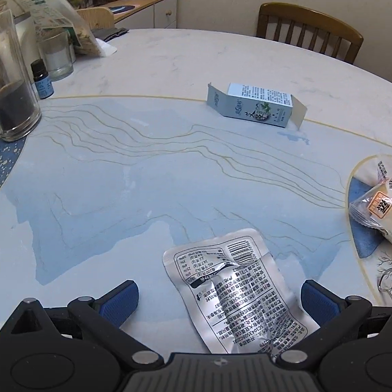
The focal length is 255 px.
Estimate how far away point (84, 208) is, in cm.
18.6
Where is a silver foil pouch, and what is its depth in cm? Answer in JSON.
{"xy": [233, 287], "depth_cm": 14.8}
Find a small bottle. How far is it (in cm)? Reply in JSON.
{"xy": [42, 81], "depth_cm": 24.9}
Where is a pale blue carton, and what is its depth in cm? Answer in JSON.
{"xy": [257, 105], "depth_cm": 24.2}
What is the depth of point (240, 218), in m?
0.195
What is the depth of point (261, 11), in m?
0.765
